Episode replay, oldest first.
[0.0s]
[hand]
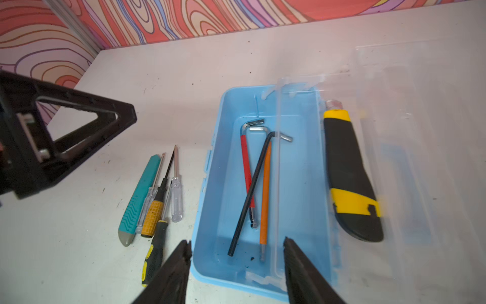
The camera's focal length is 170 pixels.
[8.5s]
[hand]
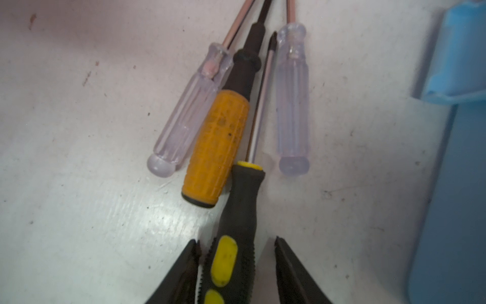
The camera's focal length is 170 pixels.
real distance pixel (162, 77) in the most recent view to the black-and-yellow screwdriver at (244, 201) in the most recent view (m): 0.086
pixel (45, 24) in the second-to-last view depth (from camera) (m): 0.545
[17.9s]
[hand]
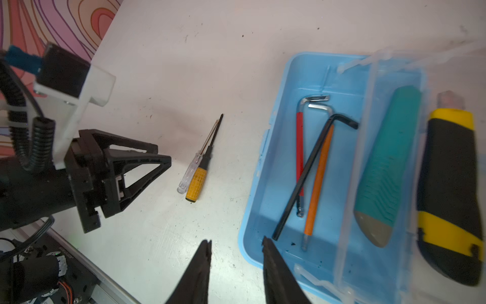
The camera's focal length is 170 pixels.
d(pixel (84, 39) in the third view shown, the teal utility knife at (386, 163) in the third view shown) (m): 0.795
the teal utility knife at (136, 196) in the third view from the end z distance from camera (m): 0.316
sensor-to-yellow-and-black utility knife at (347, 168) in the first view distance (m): 0.180
